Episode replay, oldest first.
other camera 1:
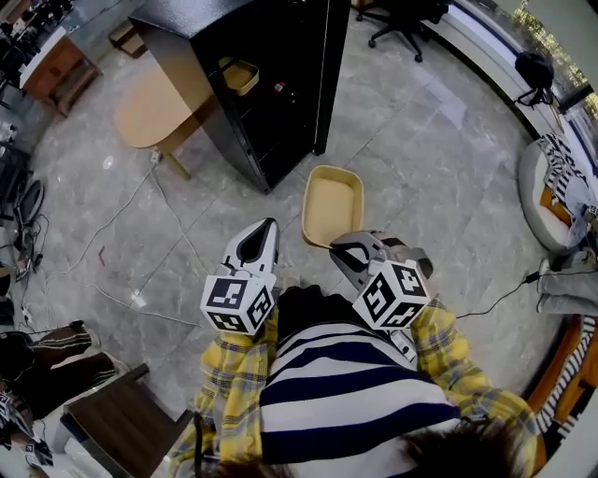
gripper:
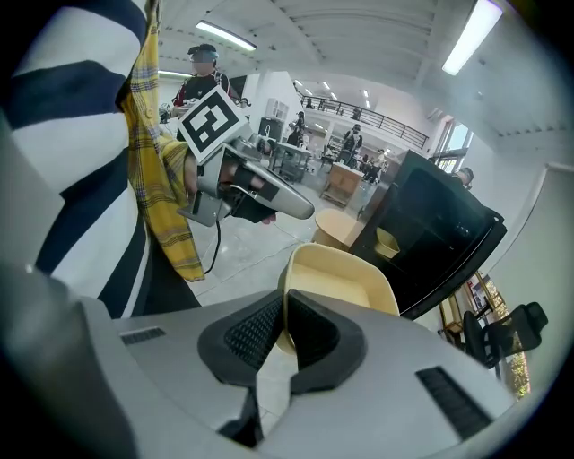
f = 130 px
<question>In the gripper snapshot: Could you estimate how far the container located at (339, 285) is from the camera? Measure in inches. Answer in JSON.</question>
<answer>{"estimate_in": 6.4}</answer>
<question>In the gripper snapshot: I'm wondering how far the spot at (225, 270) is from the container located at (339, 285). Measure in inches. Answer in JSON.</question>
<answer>{"estimate_in": 36.6}</answer>
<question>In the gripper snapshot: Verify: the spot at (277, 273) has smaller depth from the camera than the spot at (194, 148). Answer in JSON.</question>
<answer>{"estimate": false}</answer>
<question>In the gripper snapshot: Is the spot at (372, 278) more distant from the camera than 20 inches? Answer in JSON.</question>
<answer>{"estimate": false}</answer>
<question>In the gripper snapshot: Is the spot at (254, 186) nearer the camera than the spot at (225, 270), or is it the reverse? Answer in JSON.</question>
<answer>{"estimate": "spot at (254, 186)"}</answer>
